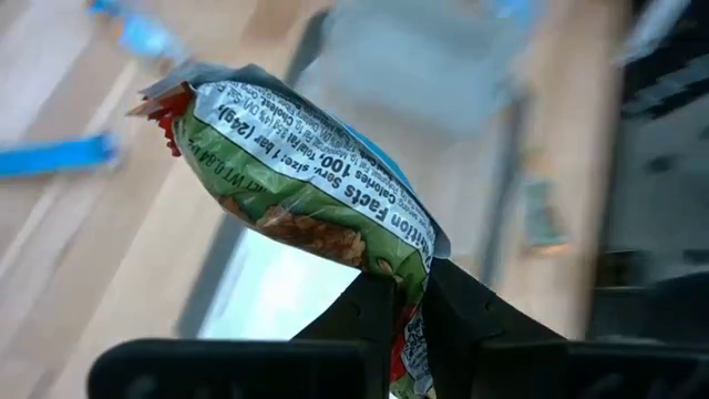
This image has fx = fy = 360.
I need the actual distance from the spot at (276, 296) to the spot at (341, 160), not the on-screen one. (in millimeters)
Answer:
294 mm
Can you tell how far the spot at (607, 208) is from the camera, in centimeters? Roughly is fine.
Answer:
44 cm
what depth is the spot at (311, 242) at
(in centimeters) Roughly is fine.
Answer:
9 cm
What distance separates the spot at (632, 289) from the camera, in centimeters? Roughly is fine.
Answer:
41 cm
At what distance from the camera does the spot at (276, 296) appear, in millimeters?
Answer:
353 mm
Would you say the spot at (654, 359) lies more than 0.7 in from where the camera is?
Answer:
yes
